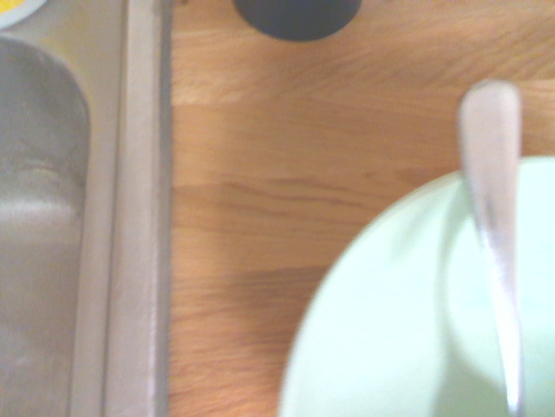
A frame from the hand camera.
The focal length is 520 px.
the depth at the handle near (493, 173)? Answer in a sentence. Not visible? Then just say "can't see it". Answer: Looking through the camera, the handle near (493, 173) is about 189 mm away.
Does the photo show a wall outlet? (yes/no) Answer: no
